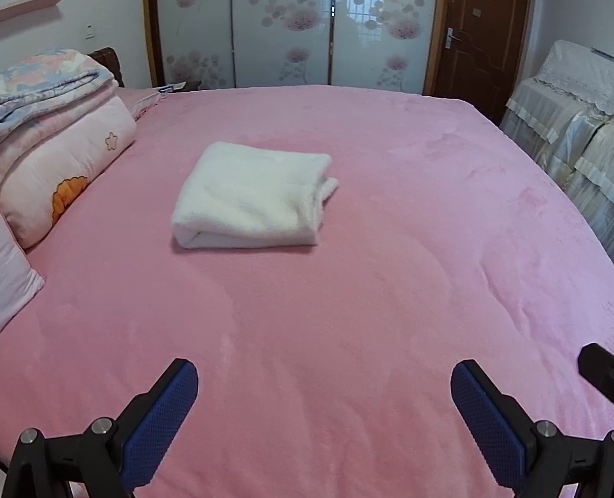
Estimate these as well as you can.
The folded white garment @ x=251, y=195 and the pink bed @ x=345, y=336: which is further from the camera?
The folded white garment.
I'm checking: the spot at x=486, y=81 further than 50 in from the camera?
Yep.
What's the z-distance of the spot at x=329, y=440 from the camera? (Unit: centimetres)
Around 28.3 cm.
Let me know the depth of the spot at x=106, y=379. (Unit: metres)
Around 0.325 m.
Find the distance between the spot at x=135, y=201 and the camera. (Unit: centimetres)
Around 66.1 cm.
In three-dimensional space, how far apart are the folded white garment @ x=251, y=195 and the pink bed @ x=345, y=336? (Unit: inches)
Around 11.8 in.
